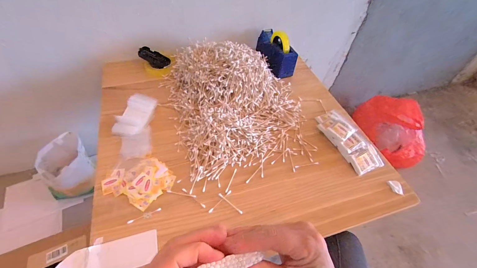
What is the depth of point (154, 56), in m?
0.882
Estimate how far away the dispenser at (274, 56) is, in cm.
92.8
